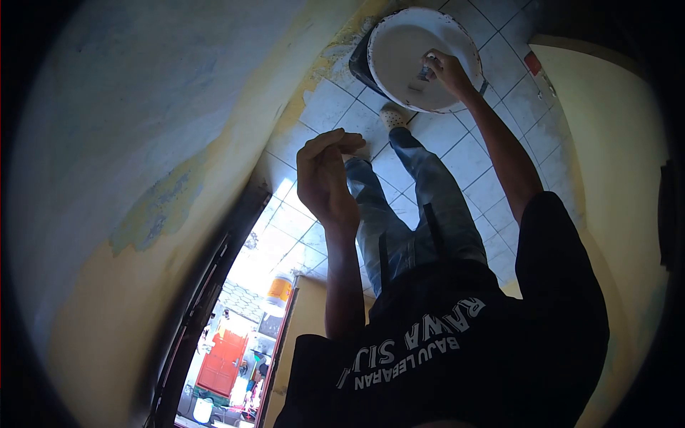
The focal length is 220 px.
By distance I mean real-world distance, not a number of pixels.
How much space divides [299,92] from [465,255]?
3.779 feet

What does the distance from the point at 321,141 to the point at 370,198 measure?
740mm

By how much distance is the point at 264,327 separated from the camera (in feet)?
8.257

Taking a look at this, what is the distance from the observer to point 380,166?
1345 mm

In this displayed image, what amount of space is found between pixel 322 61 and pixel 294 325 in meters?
2.035

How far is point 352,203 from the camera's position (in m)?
0.273

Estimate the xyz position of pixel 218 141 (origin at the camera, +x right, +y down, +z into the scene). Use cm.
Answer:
(-37.4, -22.4, 56.3)

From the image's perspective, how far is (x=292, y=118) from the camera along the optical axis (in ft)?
3.958

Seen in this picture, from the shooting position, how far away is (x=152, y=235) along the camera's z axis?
39.3 centimetres

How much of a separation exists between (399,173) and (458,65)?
3.229 ft

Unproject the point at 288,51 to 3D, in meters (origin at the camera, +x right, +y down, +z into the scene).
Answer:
(-0.174, -0.540, 0.554)

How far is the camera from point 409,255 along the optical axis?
53.4 centimetres

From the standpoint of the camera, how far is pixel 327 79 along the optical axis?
1025 mm

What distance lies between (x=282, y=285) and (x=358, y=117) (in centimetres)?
196.8

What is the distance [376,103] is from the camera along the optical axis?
108.0 cm

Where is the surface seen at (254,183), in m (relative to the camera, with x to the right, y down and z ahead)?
(-0.641, -0.234, 1.512)

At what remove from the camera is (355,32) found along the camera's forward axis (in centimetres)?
84.8
